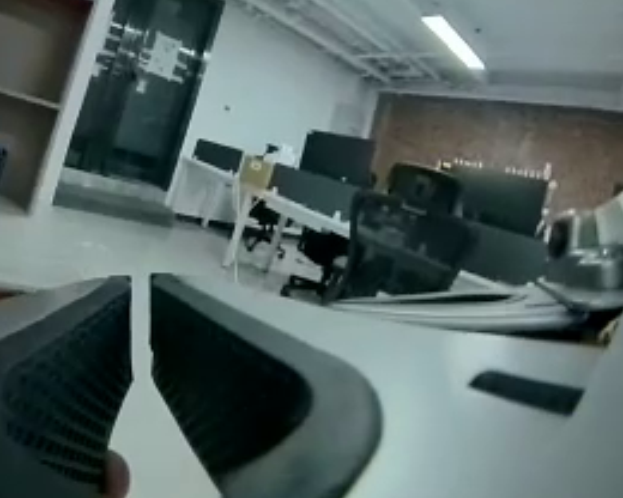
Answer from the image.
Are the camera and the spot at (97, 140) separated by more than 2 meters?
A) No B) Yes

B

Identify the one closer to the camera: the spot at (149, 240) or the spot at (20, 82).
A) the spot at (20, 82) B) the spot at (149, 240)

A

Camera distance of the spot at (267, 3)?
A) 6.90 meters B) 3.59 meters

B

How far from the spot at (132, 84) is the spot at (149, 240)?
A) 3.71 meters B) 8.07 meters C) 1.70 meters

C

